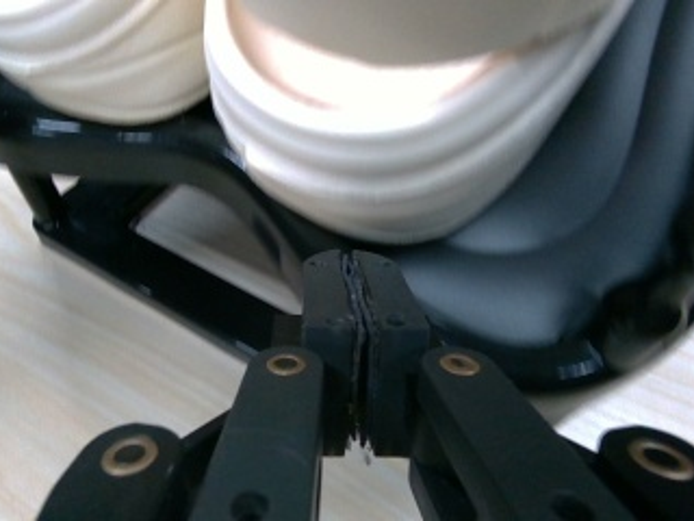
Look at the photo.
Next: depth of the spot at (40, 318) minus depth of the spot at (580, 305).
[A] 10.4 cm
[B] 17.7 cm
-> [A]
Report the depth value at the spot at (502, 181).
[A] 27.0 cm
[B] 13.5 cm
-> [B]
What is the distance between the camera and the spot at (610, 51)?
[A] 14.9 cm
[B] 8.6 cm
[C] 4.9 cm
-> [A]
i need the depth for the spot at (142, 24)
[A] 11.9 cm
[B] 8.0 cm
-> [A]
